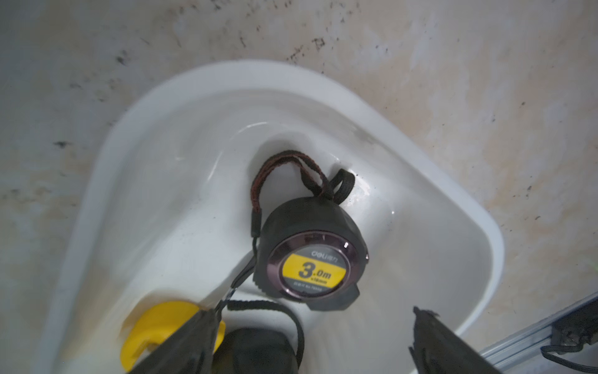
Query: Advance the TCP 4 centimetres along its approach direction: would it remain short of the round yellow label near (310, 259)? Yes or no?
Result: No
Query: Is the robot's tool lined up with the round yellow label near (310, 259), allowing 3.2 centimetres of error? Yes or no?
Result: Yes
